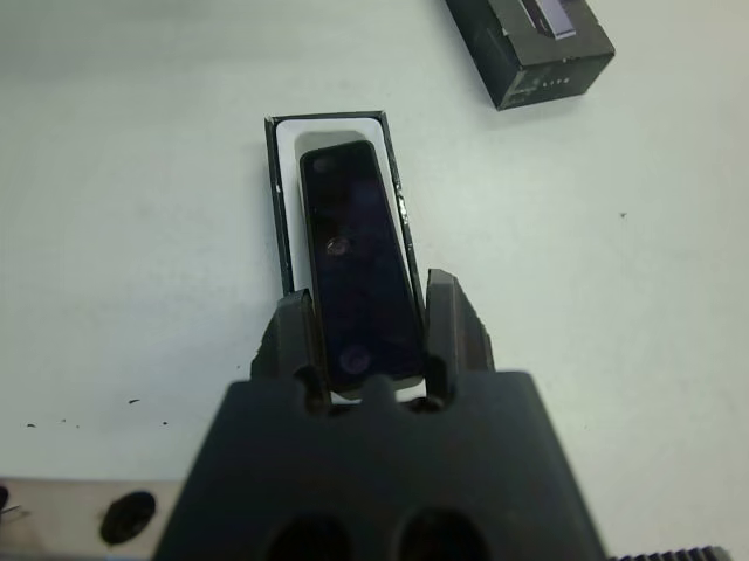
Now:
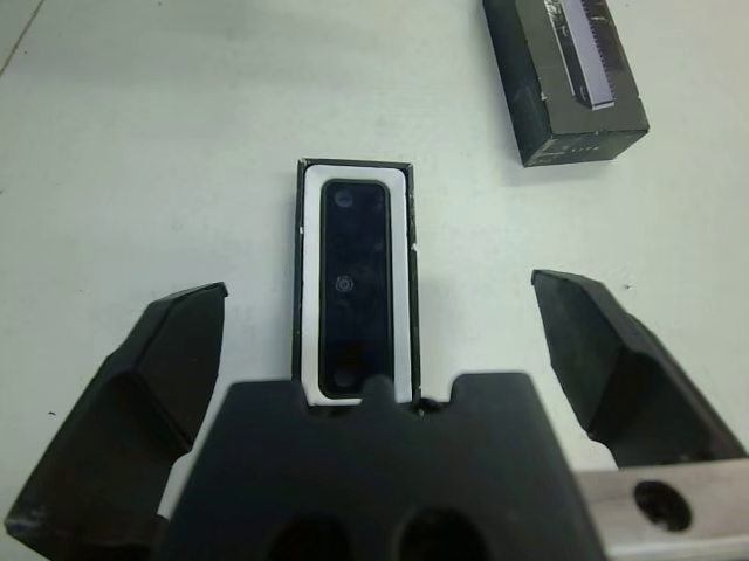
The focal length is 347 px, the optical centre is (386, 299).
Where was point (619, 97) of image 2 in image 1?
[579, 26]
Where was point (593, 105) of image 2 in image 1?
[556, 35]
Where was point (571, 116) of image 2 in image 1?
[536, 47]
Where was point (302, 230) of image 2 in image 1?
[280, 189]
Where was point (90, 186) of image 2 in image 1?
[49, 185]
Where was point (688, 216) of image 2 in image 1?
[668, 139]
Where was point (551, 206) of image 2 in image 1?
[532, 144]
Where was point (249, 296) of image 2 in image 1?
[233, 274]
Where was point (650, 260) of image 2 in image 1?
[639, 185]
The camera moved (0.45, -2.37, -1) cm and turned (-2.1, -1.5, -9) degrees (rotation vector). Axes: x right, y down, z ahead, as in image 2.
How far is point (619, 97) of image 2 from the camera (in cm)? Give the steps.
Match in image 1: (579, 26)
Lens distortion: small
Without the rotation = (579, 26) rotated by (2.1, 1.5, 9) degrees = (640, 36)
Parallax in y = 36 - 97 = -61 px
Pixels from centre = 36 - 299 = -263 px
Depth = (focal length * move down - pixels from centre * move ahead) / parallax = (347 * (-2.37) - (-263) * (-1)) / (-61) = (-822.39 - 263) / (-61) = -1085.39 / (-61) = 17.8 cm
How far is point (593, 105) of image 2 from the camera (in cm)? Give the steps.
Match in image 1: (556, 35)
Lens distortion: small
Without the rotation = (556, 35) rotated by (2.1, 1.5, 9) degrees = (615, 42)
Parallax in y = 42 - 105 = -63 px
Pixels from centre = 42 - 299 = -257 px
Depth = (focal length * move down - pixels from centre * move ahead) / parallax = (347 * (-2.37) - (-257) * (-1)) / (-63) = (-822.39 - 257) / (-63) = -1079.39 / (-63) = 17.1 cm
